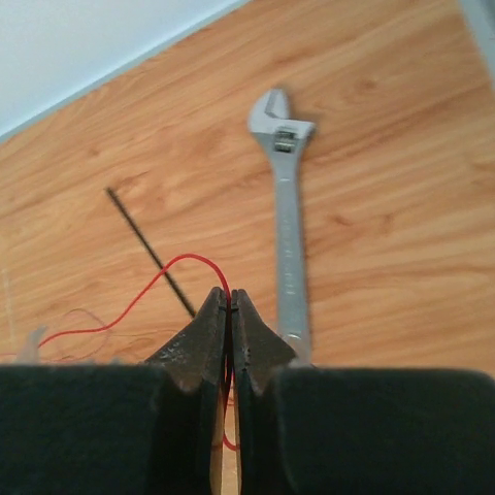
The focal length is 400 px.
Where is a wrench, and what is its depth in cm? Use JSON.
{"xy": [284, 136], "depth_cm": 36.4}
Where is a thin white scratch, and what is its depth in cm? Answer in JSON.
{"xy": [4, 272], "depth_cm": 51.8}
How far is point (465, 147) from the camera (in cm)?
30.7
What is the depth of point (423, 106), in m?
0.327
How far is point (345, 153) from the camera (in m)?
0.349
